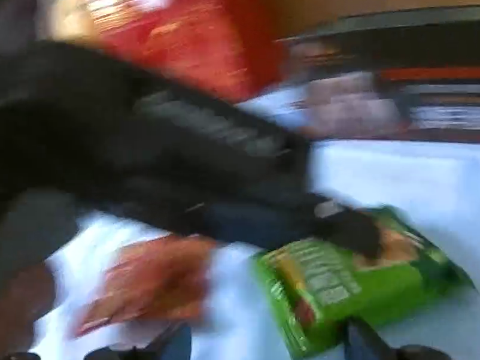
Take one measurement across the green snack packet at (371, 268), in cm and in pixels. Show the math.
Real span ≈ 6.9 cm
Edges: (272, 310), (432, 243)
Span in the image = sqrt((432 - 272)^2 + (310 - 243)^2) = 173 px
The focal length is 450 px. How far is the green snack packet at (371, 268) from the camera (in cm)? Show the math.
Depth = focal length * real span / span in the image = 450 * 6.9 / 173 = 17.9 cm
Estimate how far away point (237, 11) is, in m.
0.483
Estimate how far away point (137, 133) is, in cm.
10.5
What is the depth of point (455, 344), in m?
0.152
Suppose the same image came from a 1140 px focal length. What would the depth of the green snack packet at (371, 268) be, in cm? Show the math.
Depth = focal length * real span / span in the image = 1140 * 6.9 / 173 = 45.5 cm
